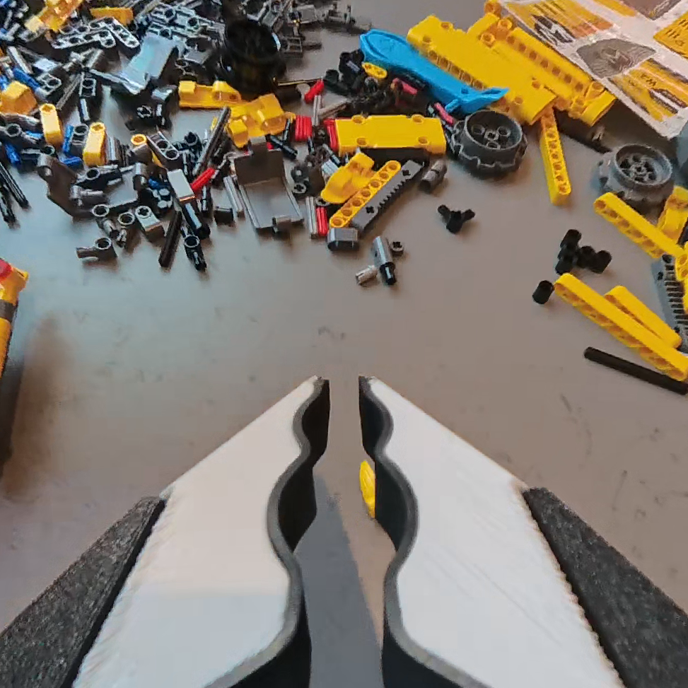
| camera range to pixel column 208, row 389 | 9in |
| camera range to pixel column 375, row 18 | 15in |
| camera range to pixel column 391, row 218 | 12in |
